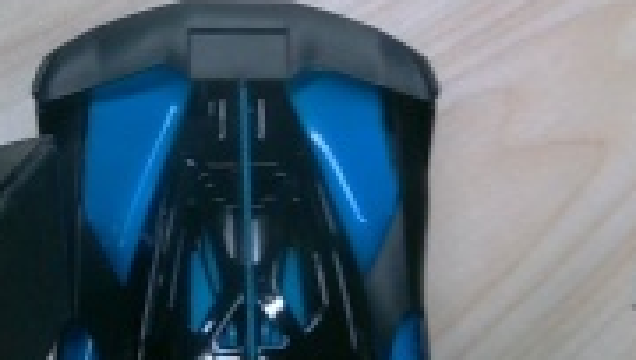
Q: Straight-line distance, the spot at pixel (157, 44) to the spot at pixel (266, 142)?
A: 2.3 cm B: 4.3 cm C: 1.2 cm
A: A
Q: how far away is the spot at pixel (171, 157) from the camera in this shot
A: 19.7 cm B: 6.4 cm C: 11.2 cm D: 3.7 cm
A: C
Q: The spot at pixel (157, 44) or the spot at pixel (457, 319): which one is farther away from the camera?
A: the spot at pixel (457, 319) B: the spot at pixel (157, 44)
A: A
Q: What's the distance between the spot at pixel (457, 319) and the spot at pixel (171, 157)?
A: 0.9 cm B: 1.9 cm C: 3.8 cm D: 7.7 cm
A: D
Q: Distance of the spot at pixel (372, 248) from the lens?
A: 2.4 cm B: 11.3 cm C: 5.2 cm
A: B
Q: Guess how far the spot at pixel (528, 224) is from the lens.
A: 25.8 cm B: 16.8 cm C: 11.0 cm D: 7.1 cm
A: B
